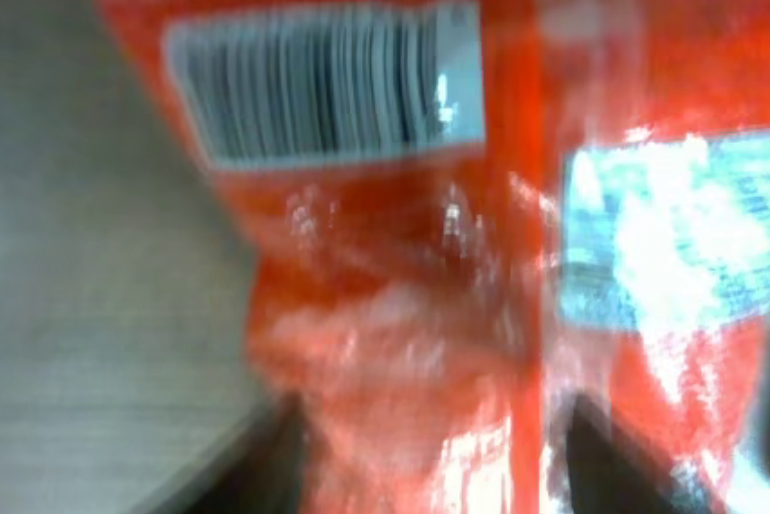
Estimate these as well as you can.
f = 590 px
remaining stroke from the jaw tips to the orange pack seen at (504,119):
2.3 centimetres
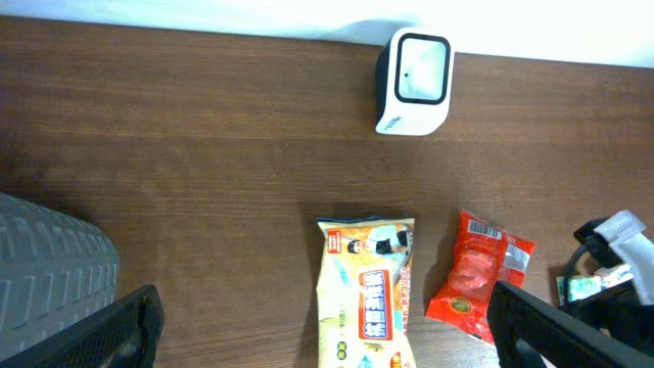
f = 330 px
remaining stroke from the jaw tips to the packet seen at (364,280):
25.4 centimetres
